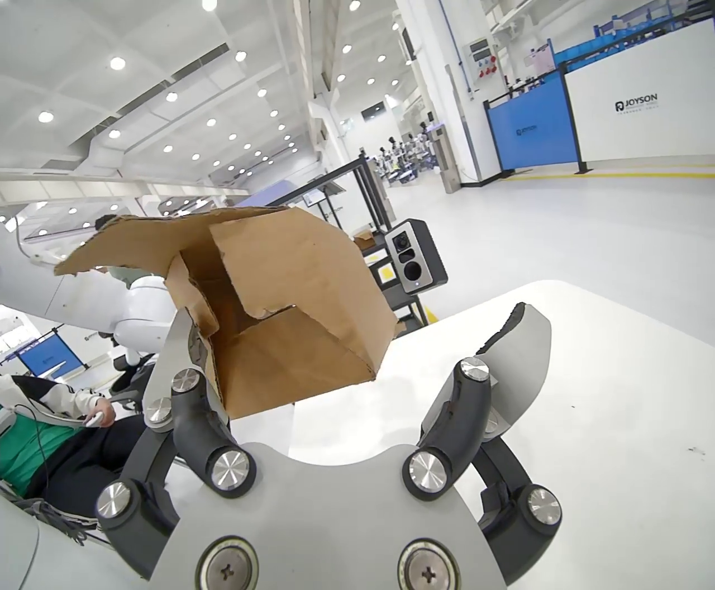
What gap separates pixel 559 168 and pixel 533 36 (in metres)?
2.255

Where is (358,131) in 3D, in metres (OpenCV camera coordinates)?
(0.341, -3.220, 5.319)

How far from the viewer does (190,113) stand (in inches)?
174.20

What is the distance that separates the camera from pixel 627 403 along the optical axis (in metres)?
0.282

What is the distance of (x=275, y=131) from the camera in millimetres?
5530

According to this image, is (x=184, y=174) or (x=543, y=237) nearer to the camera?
(x=543, y=237)

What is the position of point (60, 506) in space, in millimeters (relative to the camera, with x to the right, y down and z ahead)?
(-828, 635, 732)

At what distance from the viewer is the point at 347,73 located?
5.125m

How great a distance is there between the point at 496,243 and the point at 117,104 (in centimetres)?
511.4

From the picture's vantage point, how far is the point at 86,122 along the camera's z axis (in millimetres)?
3485

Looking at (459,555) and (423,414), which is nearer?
(459,555)

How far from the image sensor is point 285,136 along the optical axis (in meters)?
5.581

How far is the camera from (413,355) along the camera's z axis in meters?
0.523

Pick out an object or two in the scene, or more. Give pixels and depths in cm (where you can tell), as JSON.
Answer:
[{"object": "blue partition", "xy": [530, 135], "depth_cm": 324.8}, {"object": "white wall panel", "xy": [642, 135]}]

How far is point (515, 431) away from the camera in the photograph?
1.047 feet

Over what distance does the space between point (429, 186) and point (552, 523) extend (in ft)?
18.607

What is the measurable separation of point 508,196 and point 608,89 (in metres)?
1.348

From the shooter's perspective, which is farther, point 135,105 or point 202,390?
point 135,105
